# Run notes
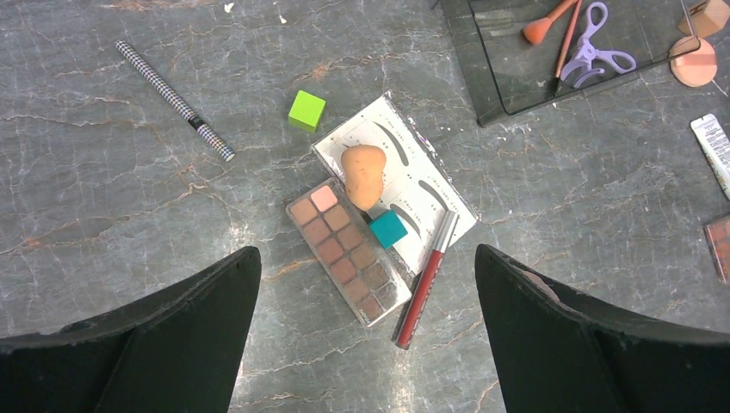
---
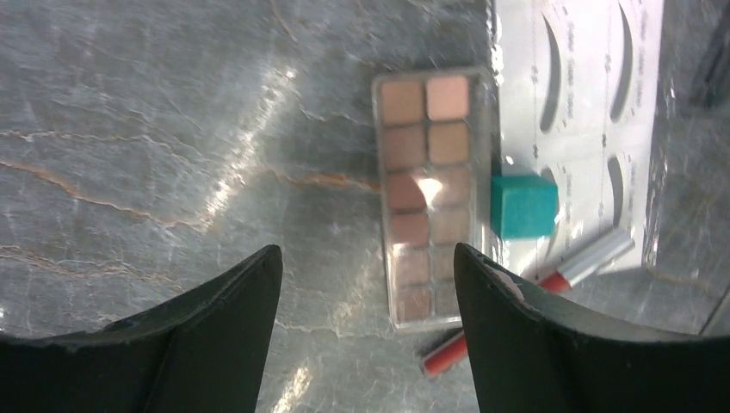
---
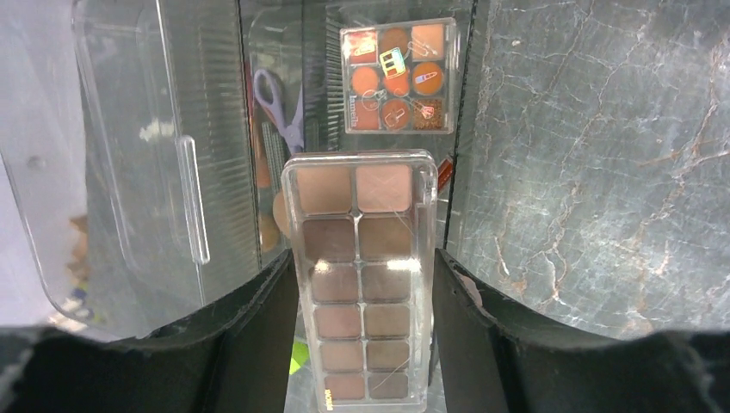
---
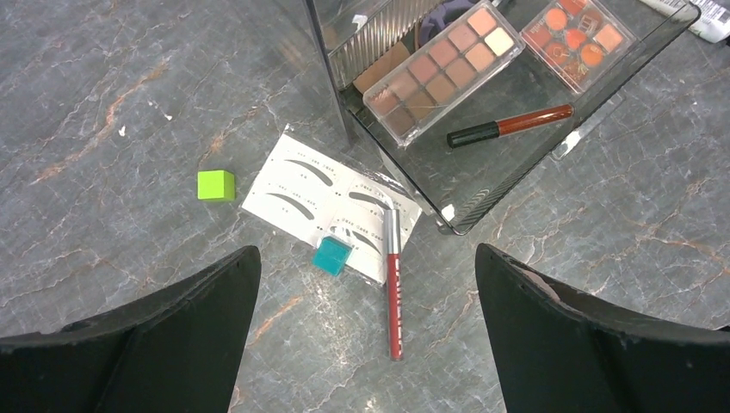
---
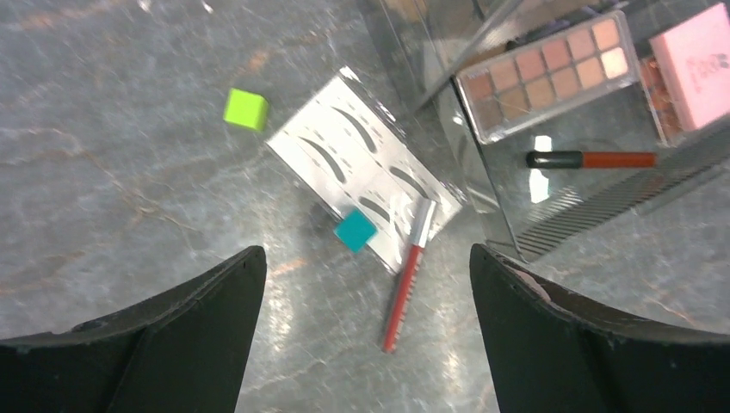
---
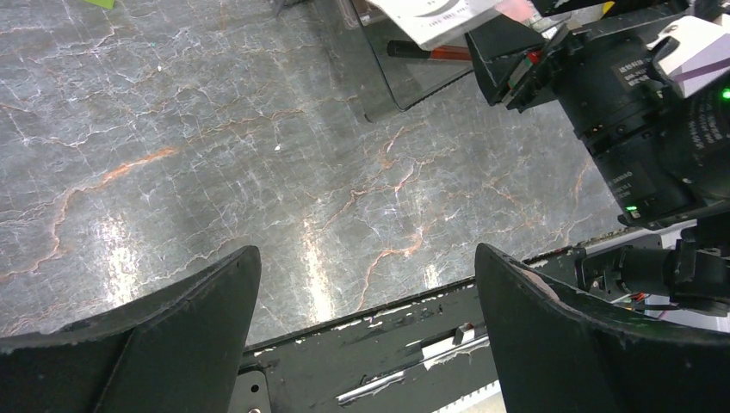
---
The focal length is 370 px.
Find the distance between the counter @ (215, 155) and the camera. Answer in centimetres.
30.1
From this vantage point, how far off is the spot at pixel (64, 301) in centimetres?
25.3
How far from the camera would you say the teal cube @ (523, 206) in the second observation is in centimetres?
16.6
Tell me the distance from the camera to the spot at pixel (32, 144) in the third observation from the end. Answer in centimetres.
36.4
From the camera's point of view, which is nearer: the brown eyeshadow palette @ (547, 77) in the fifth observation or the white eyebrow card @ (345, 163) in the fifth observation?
brown eyeshadow palette
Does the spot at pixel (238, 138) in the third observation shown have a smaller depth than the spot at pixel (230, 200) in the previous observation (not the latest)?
Yes
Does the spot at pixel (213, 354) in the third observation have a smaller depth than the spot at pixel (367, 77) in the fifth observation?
Yes
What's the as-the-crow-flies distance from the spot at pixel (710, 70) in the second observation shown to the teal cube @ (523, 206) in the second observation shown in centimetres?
12.1
